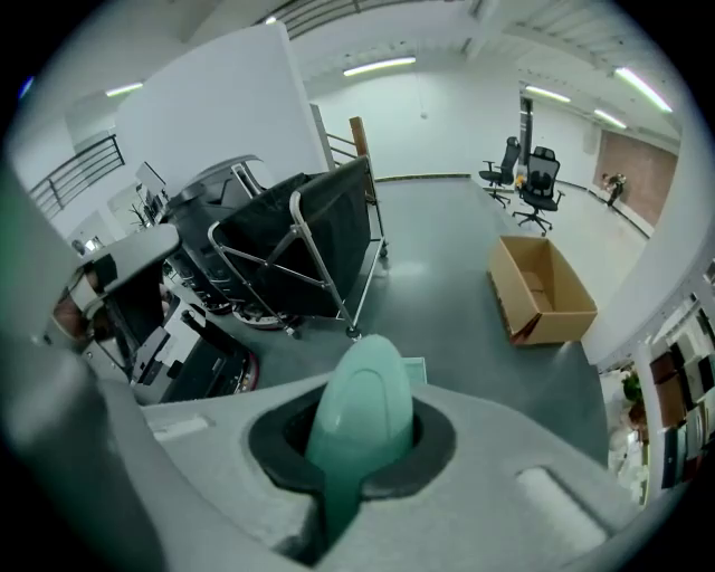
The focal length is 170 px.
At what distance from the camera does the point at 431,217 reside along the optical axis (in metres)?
1.769

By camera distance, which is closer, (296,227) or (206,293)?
(296,227)

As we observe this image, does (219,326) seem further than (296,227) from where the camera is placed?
Yes

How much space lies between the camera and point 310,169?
1052 mm

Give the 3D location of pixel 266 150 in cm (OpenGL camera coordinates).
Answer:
(-66.2, 98.7, -92.5)

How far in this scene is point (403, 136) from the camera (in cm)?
255.3

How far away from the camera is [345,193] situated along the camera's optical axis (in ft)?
2.217

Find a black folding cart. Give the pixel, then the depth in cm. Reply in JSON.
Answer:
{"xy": [301, 251], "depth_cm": 52.4}

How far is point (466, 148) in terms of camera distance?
2344 mm

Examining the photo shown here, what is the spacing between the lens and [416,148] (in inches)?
104.23

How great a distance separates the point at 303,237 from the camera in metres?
0.450

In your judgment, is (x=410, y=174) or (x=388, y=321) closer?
(x=388, y=321)

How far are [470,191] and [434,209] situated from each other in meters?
1.094

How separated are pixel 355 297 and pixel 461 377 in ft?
2.474

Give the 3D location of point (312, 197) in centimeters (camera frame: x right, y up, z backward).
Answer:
(-13.6, 26.4, -44.9)

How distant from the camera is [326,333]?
1.039m

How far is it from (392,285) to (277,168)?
3.969 feet

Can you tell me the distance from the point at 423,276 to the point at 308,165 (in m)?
1.154
